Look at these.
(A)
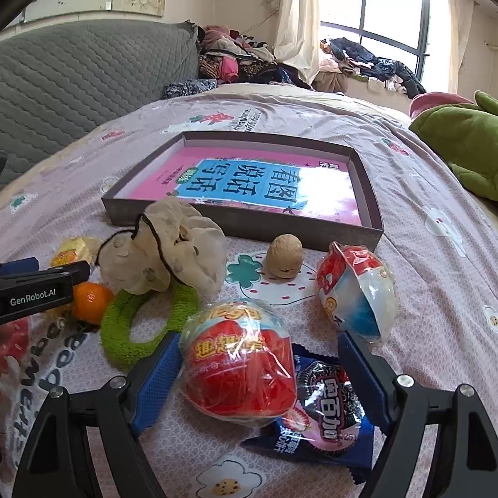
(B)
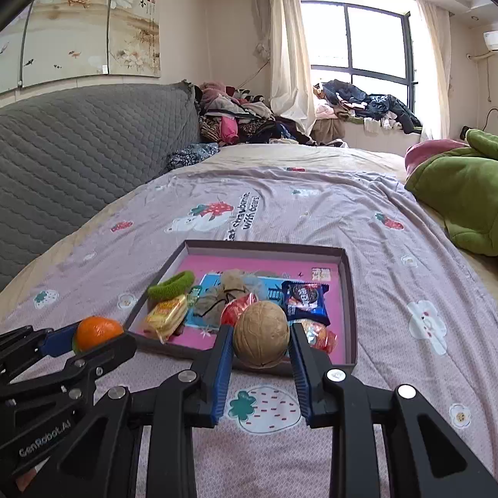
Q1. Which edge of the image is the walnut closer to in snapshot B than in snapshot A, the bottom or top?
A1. bottom

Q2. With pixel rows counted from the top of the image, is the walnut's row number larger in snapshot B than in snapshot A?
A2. yes

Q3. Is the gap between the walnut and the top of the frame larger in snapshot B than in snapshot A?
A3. yes

